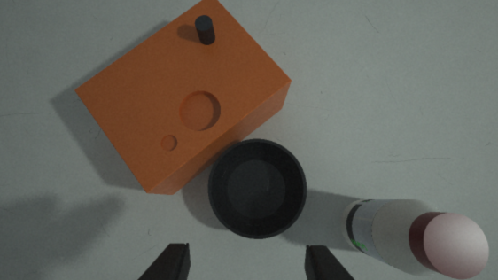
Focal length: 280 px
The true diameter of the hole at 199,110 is 30 millimeters.
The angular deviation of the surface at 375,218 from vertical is 0 deg.
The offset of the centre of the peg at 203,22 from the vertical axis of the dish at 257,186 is 115 millimeters.
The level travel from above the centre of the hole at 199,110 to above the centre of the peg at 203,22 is 57 millimeters.
